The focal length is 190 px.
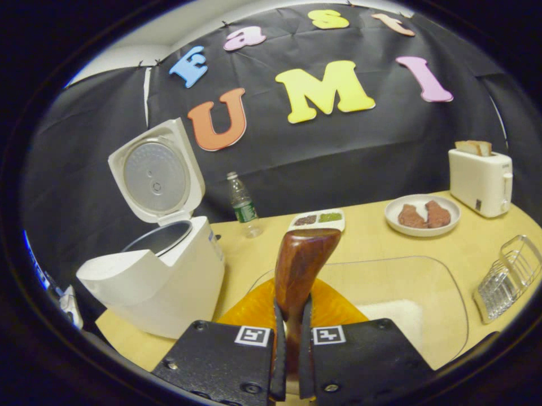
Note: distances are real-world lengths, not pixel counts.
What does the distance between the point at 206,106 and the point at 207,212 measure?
0.59 metres

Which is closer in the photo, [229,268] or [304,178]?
[229,268]

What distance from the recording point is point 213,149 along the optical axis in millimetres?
768

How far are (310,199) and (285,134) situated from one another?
1.084 feet

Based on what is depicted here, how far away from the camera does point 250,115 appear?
0.70 meters

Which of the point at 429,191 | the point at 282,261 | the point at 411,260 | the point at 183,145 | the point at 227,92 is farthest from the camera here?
the point at 227,92

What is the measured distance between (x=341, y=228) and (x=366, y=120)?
19.36 inches

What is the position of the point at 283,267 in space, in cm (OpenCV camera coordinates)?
(0.6, 3.9, 9.1)

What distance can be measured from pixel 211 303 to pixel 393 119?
850 mm

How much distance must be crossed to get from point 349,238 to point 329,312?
0.36m

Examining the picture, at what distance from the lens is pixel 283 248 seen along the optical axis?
92mm

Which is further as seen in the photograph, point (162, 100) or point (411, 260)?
point (162, 100)

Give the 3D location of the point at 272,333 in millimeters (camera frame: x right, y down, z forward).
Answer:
(-1, 68, 63)

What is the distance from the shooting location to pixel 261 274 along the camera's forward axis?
14.77 inches

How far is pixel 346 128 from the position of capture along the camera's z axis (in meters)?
0.60

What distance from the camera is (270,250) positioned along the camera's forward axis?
1.534 feet

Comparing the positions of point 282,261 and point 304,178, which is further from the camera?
point 304,178

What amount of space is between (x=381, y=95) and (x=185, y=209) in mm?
817

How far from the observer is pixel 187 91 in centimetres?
67.7

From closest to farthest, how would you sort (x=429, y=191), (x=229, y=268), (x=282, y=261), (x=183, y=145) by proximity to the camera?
(x=282, y=261) < (x=183, y=145) < (x=229, y=268) < (x=429, y=191)

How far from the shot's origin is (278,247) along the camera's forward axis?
18.52 inches

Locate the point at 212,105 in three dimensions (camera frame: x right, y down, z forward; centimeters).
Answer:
(-28.5, -51.6, 70.0)

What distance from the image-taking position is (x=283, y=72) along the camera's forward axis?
1.970ft
